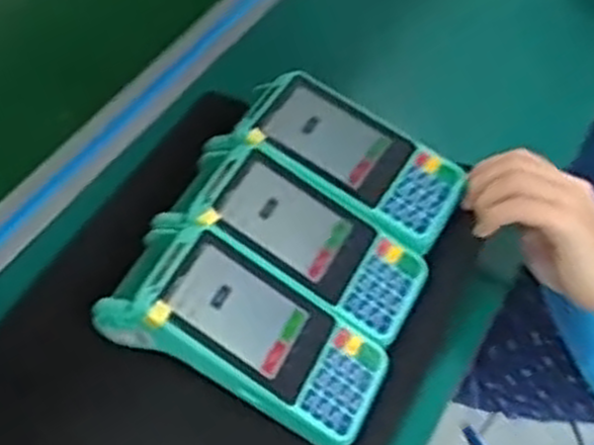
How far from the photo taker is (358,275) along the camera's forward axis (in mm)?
525

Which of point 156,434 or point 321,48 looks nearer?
point 156,434

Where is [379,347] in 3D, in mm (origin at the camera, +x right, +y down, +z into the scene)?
(49, 76, 503)

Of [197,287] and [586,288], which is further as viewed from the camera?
[586,288]

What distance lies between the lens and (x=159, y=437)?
456 millimetres

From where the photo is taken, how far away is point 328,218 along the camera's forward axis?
0.539 metres

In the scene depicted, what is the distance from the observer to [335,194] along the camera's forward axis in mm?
542

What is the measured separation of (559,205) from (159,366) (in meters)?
0.260

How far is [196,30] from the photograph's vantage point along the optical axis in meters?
0.745

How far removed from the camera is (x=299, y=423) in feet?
1.522

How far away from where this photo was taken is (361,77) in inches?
38.13

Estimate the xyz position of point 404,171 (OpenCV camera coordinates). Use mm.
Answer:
(70, -33, 562)

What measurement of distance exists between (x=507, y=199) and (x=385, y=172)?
78mm

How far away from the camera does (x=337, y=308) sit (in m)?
0.505

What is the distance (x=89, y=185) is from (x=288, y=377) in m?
0.226

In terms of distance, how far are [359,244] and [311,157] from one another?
6.8cm

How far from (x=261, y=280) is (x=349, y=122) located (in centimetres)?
14.0

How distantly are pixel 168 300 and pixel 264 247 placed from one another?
78 mm

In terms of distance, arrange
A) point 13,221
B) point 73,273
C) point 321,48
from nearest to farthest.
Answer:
1. point 73,273
2. point 13,221
3. point 321,48

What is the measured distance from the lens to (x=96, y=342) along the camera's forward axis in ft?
1.554

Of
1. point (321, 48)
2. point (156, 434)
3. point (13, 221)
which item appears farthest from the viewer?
point (321, 48)

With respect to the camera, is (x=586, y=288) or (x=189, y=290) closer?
(x=189, y=290)

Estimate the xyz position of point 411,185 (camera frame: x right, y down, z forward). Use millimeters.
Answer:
(74, -24, 557)
